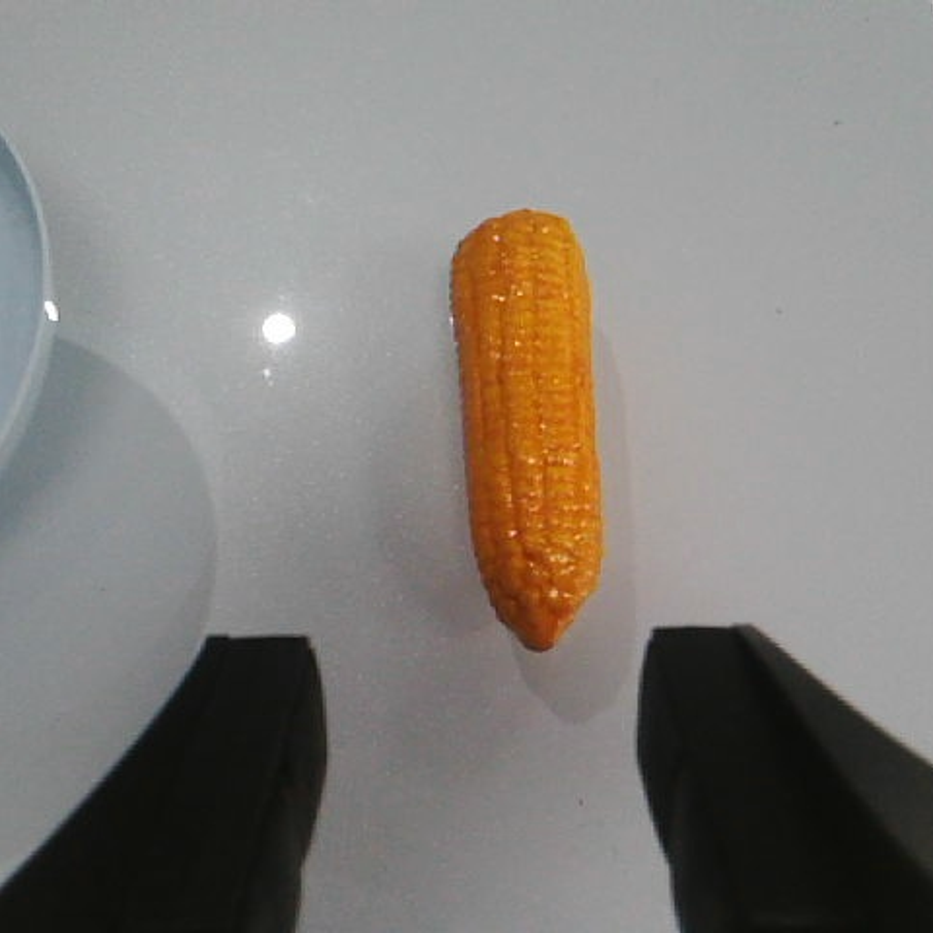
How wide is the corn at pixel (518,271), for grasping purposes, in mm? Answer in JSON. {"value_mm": 37}
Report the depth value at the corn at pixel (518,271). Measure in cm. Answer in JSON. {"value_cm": 28}
